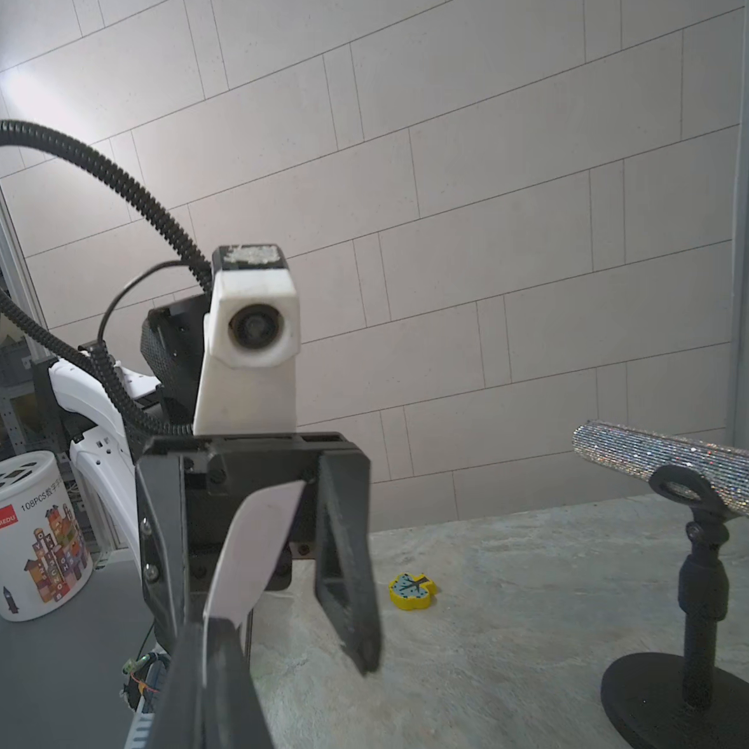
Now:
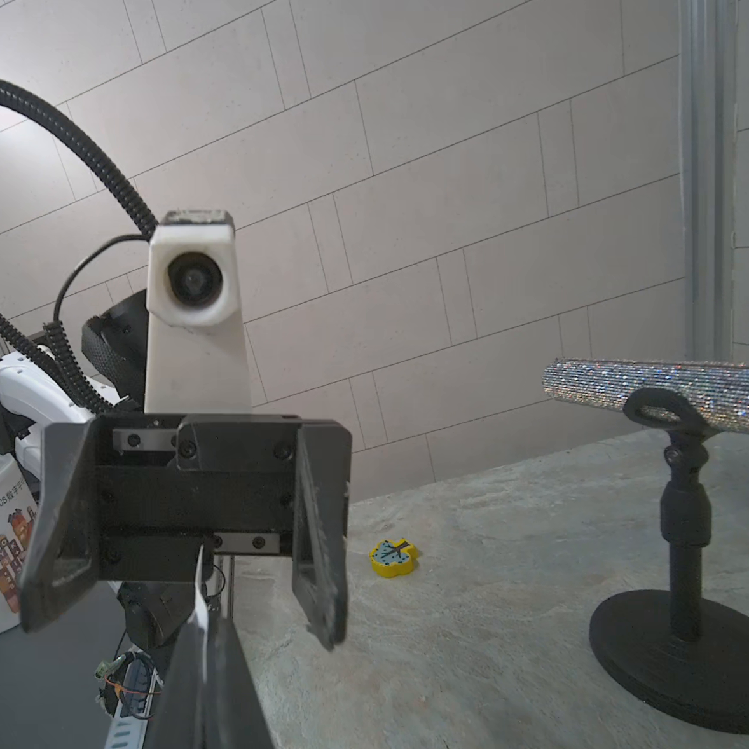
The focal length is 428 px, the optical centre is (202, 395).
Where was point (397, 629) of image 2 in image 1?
[411, 661]
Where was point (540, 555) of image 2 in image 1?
[558, 605]
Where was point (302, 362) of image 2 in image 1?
[334, 390]
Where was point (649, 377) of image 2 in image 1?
[676, 455]
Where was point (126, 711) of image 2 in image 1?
[147, 707]
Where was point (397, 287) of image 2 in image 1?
[434, 327]
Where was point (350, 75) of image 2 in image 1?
[403, 122]
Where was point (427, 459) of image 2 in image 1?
[452, 496]
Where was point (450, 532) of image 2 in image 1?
[470, 572]
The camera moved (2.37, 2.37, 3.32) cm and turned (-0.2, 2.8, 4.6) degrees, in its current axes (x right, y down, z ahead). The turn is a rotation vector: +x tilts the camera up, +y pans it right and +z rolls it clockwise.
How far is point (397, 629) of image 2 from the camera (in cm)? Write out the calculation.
Same point in image 1: (411, 661)
Lens distortion: small, but non-square pixels can throw off triangulation
Depth ≈ 45.8 cm
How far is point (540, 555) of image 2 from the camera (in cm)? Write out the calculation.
Same point in image 1: (558, 605)
Lens distortion: small, but non-square pixels can throw off triangulation
Depth ≈ 47.5 cm
